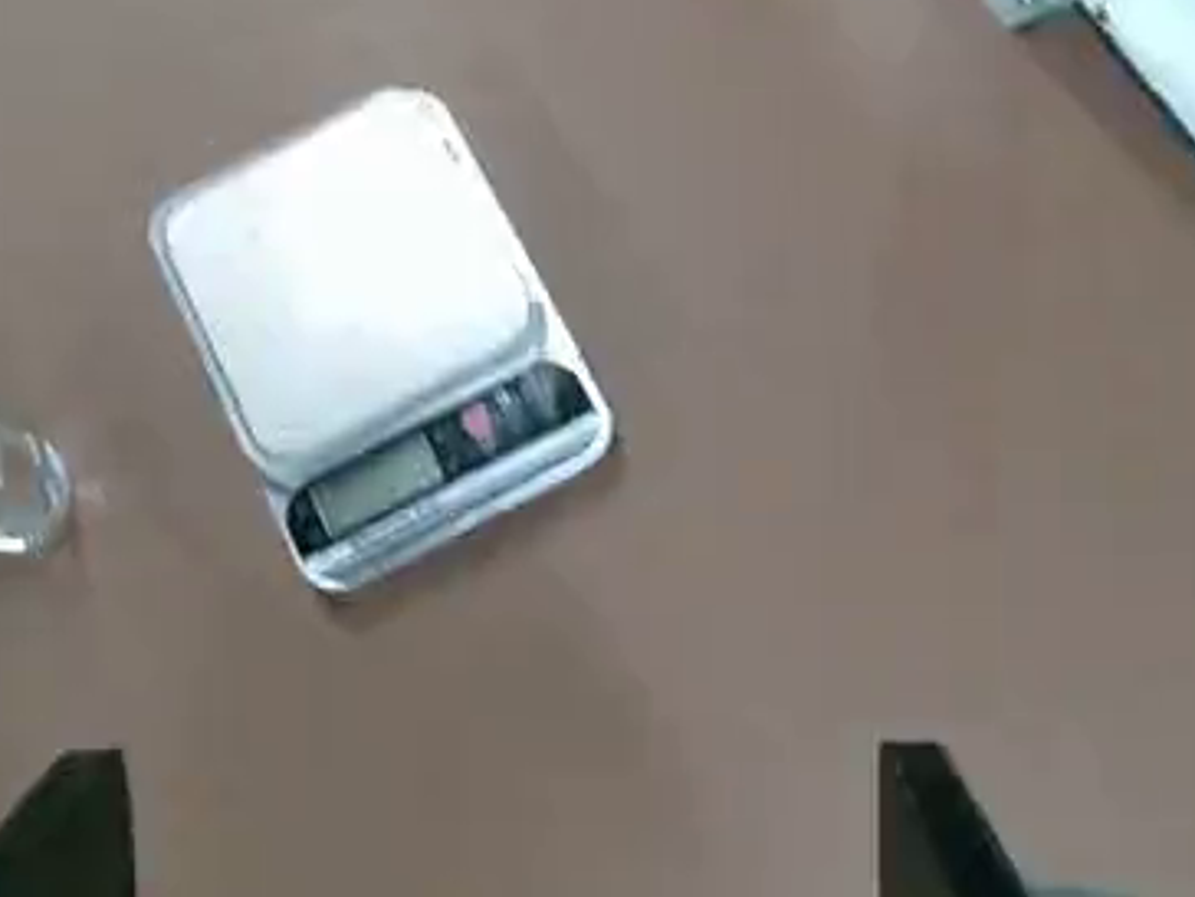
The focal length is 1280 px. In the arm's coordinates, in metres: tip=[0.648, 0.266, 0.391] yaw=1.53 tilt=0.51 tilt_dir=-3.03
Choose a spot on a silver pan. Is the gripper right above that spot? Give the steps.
Silver pan: pixel (375, 330)
Going straight down, the gripper lands at: (650, 801)
Gap right in the picture ~ -0.114 m
Gap up in the picture ~ 0.193 m
Picture right, in the arm's axes = (cos(yaw), sin(yaw)) = (cos(1.53), sin(1.53)) = (0.041, 0.999)
Picture up, in the arm's axes = (-sin(yaw), cos(yaw)) = (-0.999, 0.041)
Move = gap right * picture right + gap up * picture up = -0.114 * (0.041, 0.999) + 0.193 * (-0.999, 0.041) = (-0.197, -0.106) m
Goal = tip + move = (0.648, 0.266) + (-0.197, -0.106) = (0.451, 0.160) m
Length of the move = sqrt((-0.197)**2 + (-0.106)**2) = 0.224 m
Lined up (within 0.02 m)? 0.224 >= 0.02, so no
